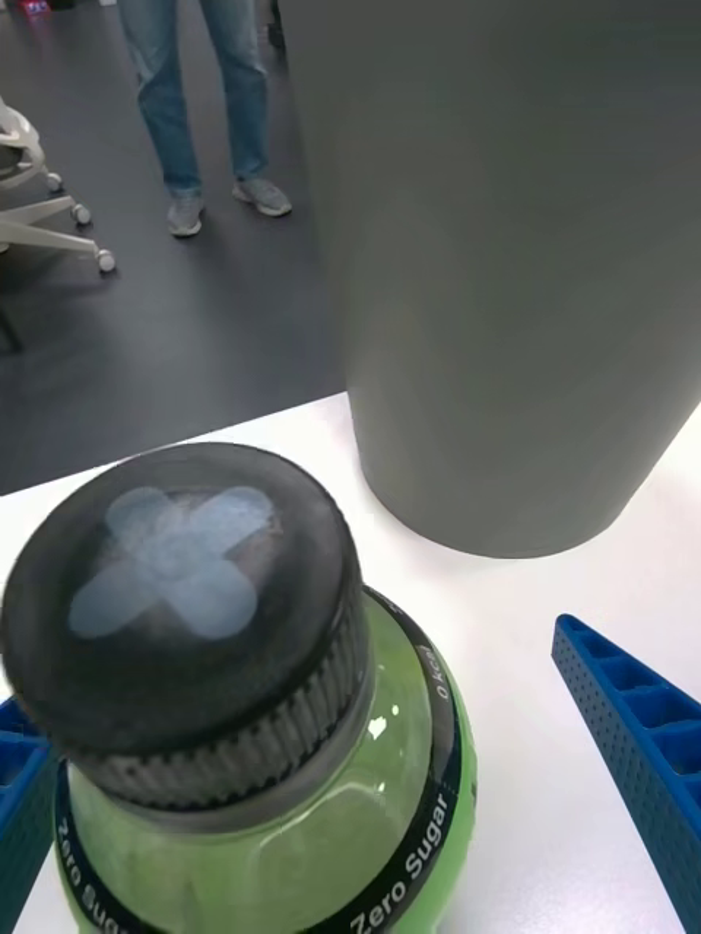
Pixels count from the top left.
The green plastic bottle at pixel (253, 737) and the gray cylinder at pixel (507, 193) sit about 14.1 centimeters from each other.
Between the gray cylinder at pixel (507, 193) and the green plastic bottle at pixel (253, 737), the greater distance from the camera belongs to the gray cylinder.
